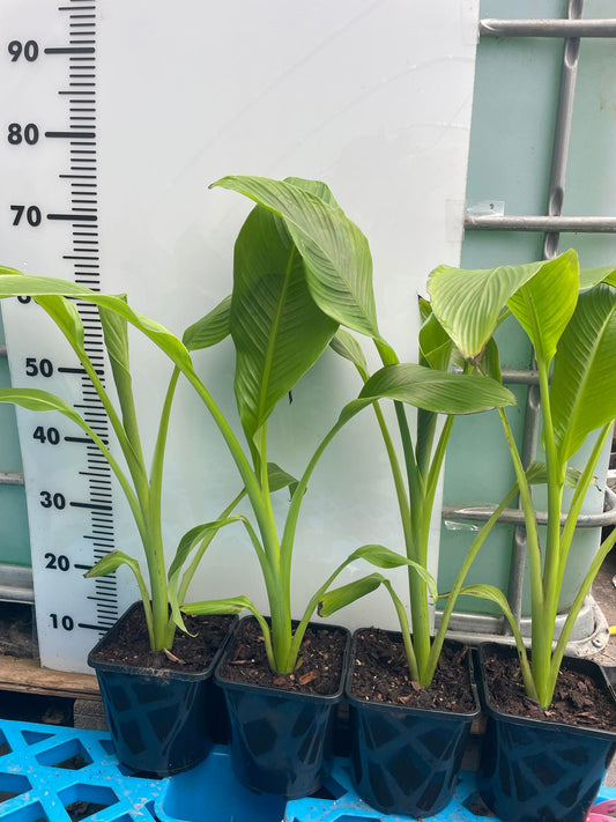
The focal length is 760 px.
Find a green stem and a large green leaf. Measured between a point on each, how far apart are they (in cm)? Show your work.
Green stem: at (157, 526), depth ≈ 105.9 cm
Large green leaf: at (272, 319), depth ≈ 95.0 cm
Difference across the image ≈ 31.9 cm
Depth difference = 105.9 - 95.0 = 10.9 cm
Distance = sqrt(difference across the image^2 + depth difference^2) = sqrt(31.9^2 + 10.9^2) = 33.7 cm
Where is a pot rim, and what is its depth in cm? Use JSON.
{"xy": [146, 668], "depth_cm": 101.4}
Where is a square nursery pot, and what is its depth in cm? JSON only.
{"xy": [280, 730], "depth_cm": 98.9}
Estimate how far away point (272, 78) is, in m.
1.049
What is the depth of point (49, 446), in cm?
118.9
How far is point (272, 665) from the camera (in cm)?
102.8
